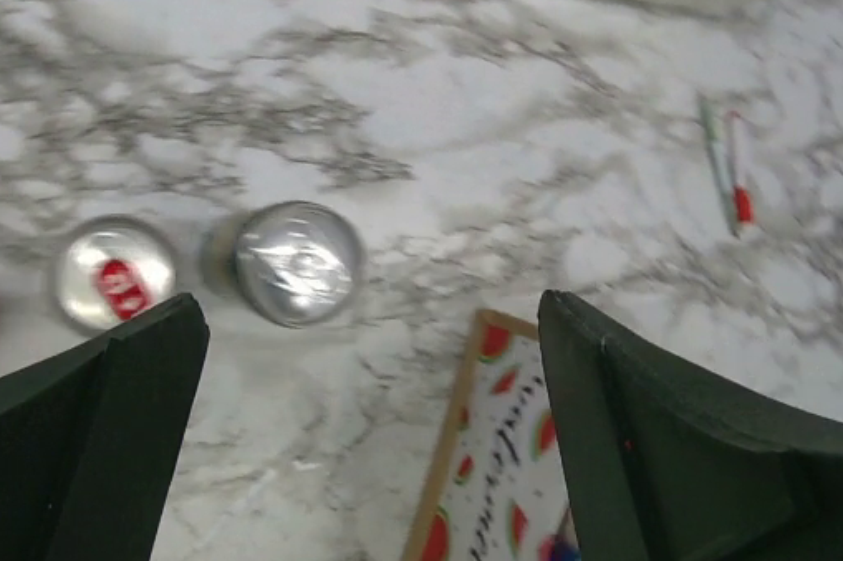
Measured at the fingertips, my distance to the can at (115, 270) is 15 centimeters.
